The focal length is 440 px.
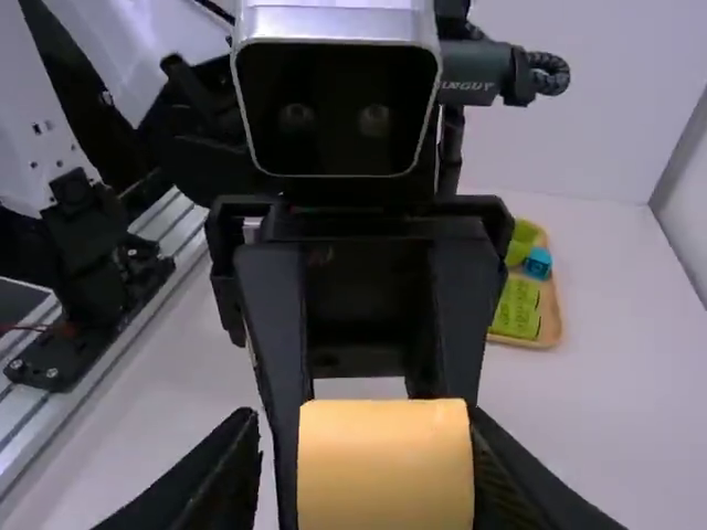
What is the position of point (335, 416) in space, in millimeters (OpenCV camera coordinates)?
(-4, 29, 84)

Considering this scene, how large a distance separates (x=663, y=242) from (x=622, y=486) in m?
0.450

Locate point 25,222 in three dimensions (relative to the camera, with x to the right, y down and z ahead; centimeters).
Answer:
(-27.2, -3.9, 35.5)

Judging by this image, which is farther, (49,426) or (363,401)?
(49,426)

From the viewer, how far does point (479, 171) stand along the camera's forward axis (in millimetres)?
784

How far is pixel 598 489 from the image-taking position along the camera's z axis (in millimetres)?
380

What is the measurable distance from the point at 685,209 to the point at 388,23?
79.6 cm

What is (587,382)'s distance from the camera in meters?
0.468

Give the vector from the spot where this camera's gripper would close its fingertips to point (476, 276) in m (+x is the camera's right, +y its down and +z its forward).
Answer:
(0.034, -0.033, 0.029)

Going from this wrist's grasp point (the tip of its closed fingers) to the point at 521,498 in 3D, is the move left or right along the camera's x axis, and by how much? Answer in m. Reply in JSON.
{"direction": "right", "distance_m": 0.022}

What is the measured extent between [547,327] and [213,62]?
18.18 inches

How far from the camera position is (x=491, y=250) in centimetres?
12.9

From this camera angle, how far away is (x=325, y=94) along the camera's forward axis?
95mm

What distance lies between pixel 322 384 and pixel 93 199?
28.1 cm

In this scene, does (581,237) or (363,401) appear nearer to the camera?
(363,401)

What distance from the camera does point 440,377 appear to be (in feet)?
0.361

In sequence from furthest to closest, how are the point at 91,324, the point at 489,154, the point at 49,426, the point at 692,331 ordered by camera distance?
the point at 489,154 → the point at 692,331 → the point at 91,324 → the point at 49,426

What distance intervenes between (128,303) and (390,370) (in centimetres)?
41.0

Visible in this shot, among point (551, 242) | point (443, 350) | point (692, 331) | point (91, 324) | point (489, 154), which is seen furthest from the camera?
point (489, 154)

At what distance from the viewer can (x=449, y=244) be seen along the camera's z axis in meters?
0.129

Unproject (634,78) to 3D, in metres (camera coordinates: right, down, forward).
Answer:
(0.421, -0.288, 0.644)

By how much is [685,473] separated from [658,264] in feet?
1.117

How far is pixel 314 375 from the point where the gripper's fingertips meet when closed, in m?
0.074

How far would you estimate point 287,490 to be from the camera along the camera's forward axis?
94 millimetres

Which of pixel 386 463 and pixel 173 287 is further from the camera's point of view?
pixel 173 287

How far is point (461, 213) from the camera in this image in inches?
5.77

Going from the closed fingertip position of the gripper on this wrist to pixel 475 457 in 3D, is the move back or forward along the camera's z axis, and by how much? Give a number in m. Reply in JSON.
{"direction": "back", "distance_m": 0.018}
